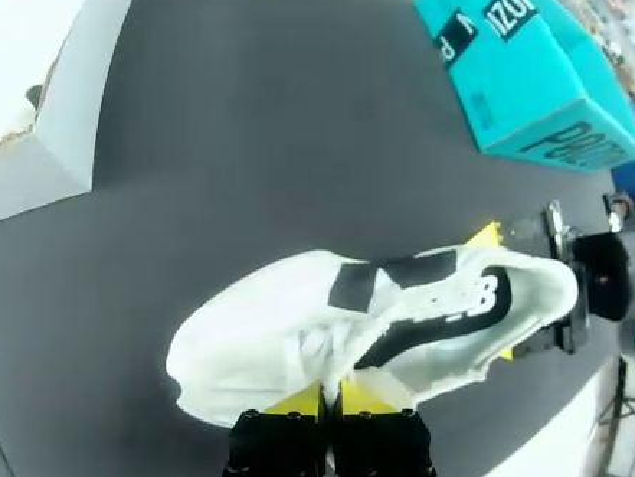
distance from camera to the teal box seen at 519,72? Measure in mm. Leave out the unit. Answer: 231
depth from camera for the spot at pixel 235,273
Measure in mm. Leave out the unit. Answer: 221
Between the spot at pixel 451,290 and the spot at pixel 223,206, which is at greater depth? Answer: spot at pixel 223,206
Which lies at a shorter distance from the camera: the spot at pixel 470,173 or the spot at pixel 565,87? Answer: spot at pixel 565,87
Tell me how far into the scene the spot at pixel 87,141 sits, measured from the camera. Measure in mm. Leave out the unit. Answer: 187
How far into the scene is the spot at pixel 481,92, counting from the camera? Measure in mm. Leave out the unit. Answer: 290
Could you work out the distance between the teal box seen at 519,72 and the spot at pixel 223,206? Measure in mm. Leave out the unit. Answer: 317
